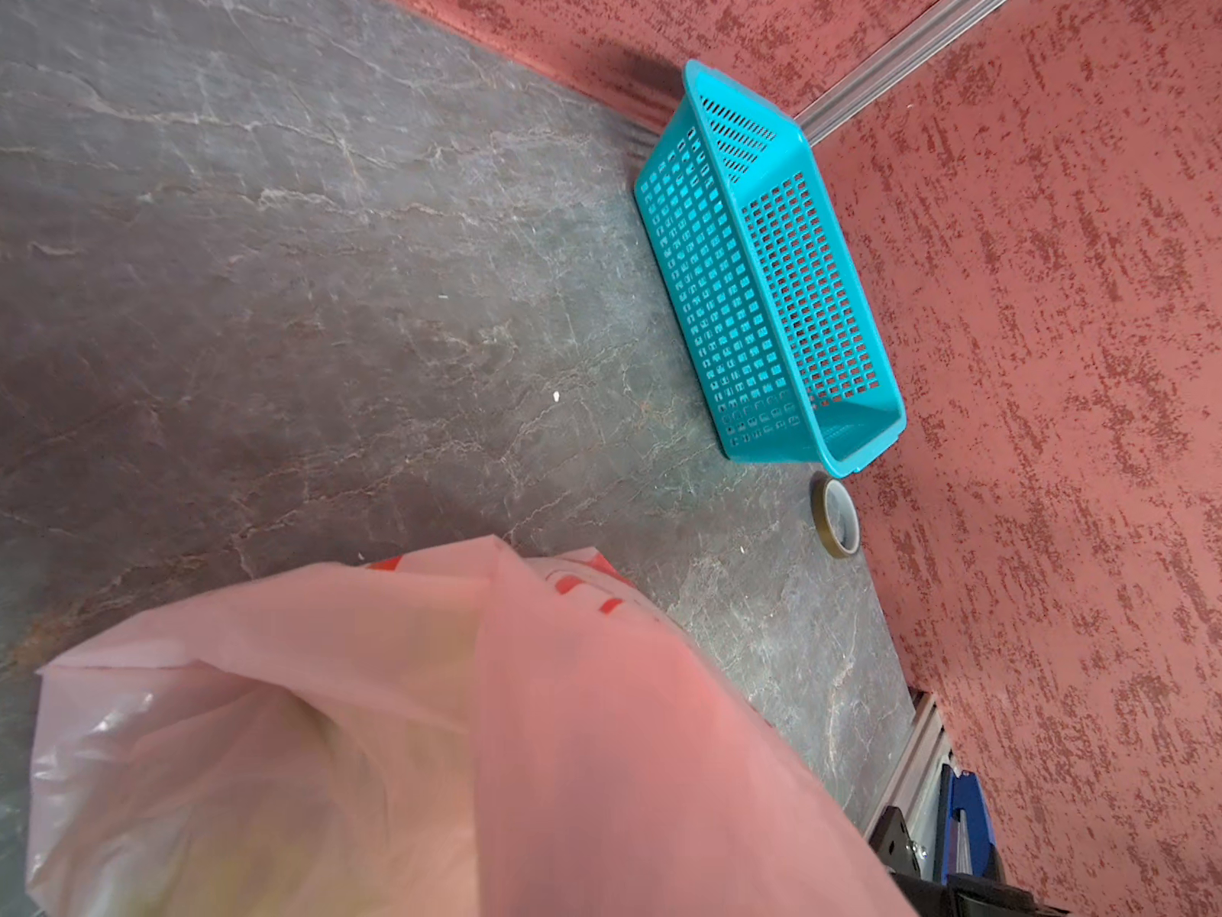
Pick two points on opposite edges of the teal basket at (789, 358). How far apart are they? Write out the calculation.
Real size ≈ 33.1 cm
Opposite edges: (685, 66), (830, 472)
Size in pixels = √((830 - 685)² + (472 - 66)²) = 431 px
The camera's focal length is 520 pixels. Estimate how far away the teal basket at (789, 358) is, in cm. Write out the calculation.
Distance = focal length · real size / size in pixels = 520 · 33.1 / 431 = 39.9 cm
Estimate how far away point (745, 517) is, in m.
0.503
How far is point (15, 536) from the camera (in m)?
0.180
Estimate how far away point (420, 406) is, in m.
0.300
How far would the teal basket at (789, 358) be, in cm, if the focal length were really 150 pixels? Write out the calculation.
Distance = focal length · real size / size in pixels = 150 · 33.1 / 431 = 11.5 cm
